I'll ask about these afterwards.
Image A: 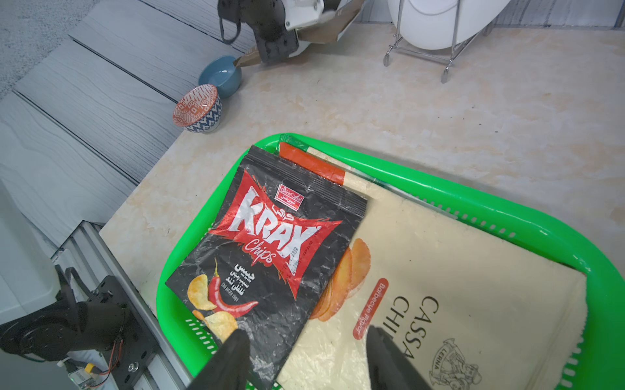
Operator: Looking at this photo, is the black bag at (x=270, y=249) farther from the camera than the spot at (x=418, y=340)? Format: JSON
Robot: {"result": true}
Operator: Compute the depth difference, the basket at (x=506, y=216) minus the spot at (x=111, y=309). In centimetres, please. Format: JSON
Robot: {"result_cm": -15.8}
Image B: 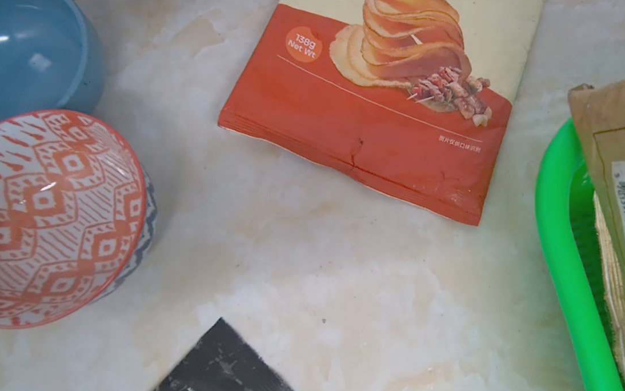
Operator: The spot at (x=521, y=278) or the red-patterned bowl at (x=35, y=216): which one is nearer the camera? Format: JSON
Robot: {"result": "spot at (x=521, y=278)"}
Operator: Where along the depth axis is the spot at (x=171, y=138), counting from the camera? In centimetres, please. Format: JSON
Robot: {"result_cm": 31.3}
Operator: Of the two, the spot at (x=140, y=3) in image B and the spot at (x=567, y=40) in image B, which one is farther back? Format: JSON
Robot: {"result": "spot at (x=140, y=3) in image B"}
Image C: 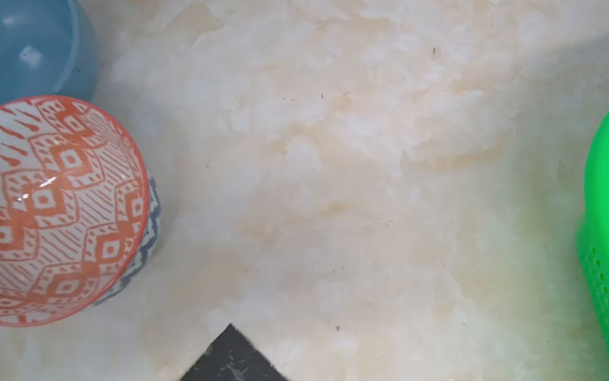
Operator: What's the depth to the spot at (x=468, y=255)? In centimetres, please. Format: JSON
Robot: {"result_cm": 23.2}
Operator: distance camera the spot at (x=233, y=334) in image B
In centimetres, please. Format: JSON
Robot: {"result_cm": 27.2}
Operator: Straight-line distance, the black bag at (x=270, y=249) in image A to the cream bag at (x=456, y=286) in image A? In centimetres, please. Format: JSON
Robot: {"result_cm": 16.7}
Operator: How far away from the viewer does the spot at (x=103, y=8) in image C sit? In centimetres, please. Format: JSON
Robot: {"result_cm": 33.3}
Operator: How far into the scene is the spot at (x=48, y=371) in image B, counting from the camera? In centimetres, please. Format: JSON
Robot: {"result_cm": 29.1}
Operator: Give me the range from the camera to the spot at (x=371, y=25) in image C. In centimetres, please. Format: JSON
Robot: {"result_cm": 29.2}
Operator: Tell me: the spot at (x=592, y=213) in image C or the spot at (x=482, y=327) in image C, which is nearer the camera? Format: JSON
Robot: {"result": "spot at (x=592, y=213) in image C"}
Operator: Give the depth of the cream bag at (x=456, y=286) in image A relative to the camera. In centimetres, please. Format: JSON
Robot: {"result_cm": 16.6}
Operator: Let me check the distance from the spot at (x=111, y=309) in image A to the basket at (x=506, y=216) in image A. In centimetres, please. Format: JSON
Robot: {"result_cm": 51.6}
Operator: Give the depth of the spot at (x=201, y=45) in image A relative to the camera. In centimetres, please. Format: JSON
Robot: {"result_cm": 55.6}
